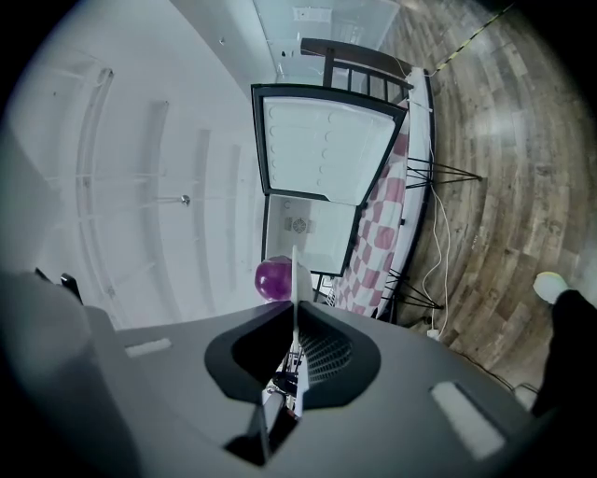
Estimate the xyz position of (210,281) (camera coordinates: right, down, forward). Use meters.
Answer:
(-2.247, 1.154, 3.113)

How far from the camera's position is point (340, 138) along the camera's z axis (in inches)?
16.07

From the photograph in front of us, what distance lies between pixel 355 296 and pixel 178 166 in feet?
11.916

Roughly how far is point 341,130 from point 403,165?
0.257m

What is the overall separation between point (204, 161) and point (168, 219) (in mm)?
1817

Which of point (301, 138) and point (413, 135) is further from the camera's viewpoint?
point (413, 135)

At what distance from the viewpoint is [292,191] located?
617mm

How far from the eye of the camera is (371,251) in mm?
535

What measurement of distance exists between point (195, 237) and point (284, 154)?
3.191m

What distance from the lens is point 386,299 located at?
117.2 cm

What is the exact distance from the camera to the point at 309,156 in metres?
0.480

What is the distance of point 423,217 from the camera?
39.42 inches

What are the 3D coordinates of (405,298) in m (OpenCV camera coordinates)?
(0.985, 0.585, 1.072)

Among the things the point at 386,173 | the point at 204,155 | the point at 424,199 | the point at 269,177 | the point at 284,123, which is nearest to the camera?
the point at 284,123

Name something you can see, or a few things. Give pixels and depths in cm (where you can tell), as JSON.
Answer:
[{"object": "plate", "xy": [294, 272]}, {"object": "eggplant", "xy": [274, 279], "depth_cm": 11.6}]

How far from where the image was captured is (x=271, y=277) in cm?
11.7

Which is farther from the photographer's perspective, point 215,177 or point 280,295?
point 215,177

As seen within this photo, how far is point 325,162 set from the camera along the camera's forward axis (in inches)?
19.34
